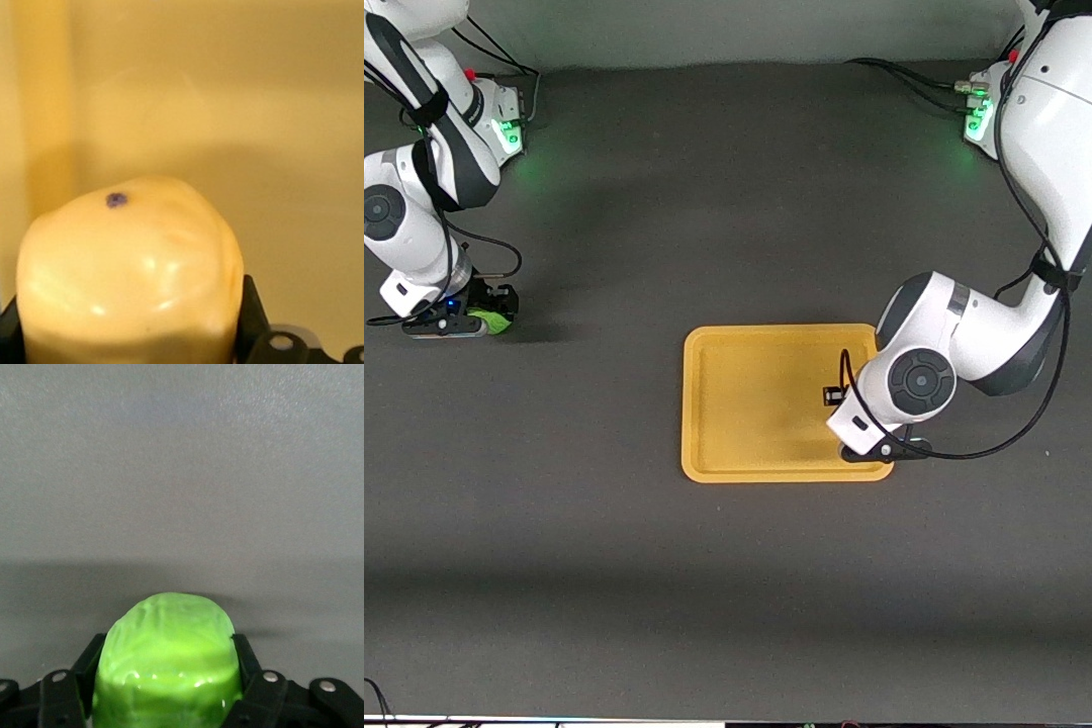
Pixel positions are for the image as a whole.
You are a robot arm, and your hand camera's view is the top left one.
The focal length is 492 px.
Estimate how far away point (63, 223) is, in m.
0.13
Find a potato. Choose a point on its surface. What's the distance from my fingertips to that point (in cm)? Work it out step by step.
Where the fingertips would meet: at (140, 320), depth ≈ 16.4 cm
Potato: at (129, 296), depth ≈ 12.2 cm
Forward = object depth − fingertip depth = 12.2 − 16.4 = -4.2 cm
Right of the fingertips ≈ 0.0 cm
Down from the fingertips ≈ -2.2 cm
Distance = √(forward² + right² + down²) = √((-4.2)² + 0.0² + (-2.2)²) = 4.7 cm
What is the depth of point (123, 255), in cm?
12.6
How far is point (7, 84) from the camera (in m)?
0.14
